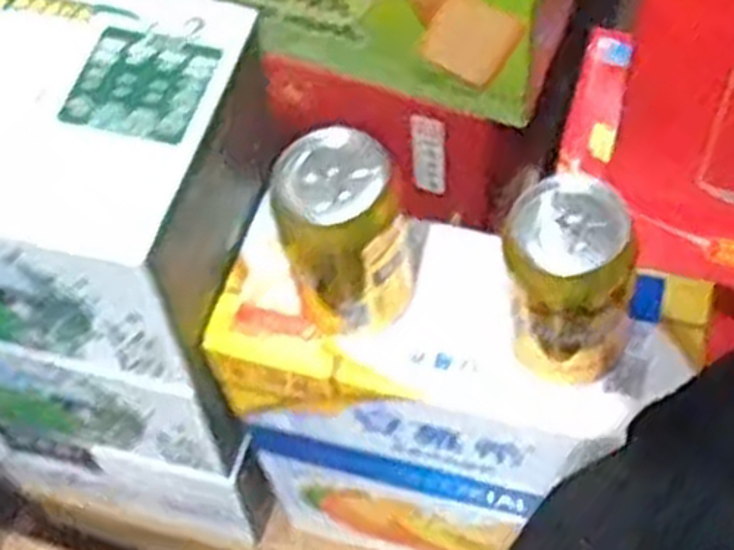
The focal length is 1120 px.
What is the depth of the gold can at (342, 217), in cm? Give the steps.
Edges: (314, 130), (374, 331)
Physical size ≈ 10.8 cm
Size in pixels = √((374 − 314)² + (331 − 130)²) = 210 px
Distance = focal length × physical size ÷ size in pixels = 1120 × 10.8 ÷ 210 = 57.6 cm
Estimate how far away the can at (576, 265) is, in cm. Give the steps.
Edges: (569, 172), (569, 383)
Physical size ≈ 10.4 cm
Size in pixels = 383 − 172 = 211 px
Distance = focal length × physical size ÷ size in pixels = 1120 × 10.4 ÷ 211 = 55.2 cm
